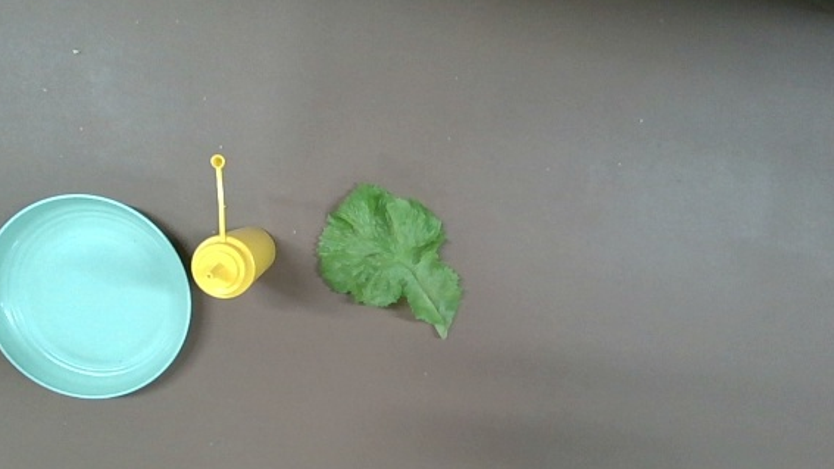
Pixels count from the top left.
Please work out how wide the leaf is. [centimeters] Leave out the unit. Answer: 14.0
Tell me the distance from the viewpoint to the leaf. [centimeters] Leave out the unit. Answer: 53.6
Quick one: depth of the round mint-green plate, in centimeters? Leave out the unit. Answer: 55.5
